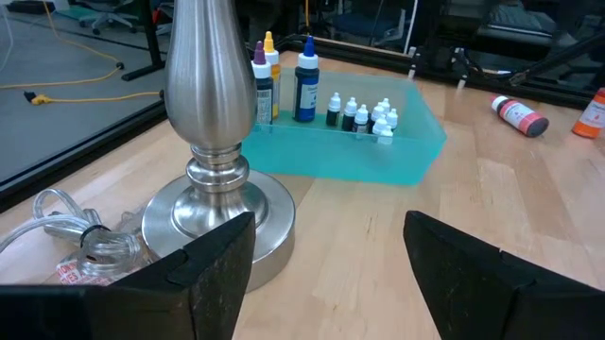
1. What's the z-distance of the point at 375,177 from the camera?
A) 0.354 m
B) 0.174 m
A) 0.354 m
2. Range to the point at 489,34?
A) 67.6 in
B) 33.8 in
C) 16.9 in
B) 33.8 in
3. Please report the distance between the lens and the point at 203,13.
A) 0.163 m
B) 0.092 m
A) 0.163 m
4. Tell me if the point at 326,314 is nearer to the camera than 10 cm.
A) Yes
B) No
B) No
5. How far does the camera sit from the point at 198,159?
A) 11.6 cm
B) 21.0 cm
B) 21.0 cm
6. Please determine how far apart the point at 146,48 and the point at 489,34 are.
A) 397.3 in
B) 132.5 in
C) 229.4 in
B) 132.5 in
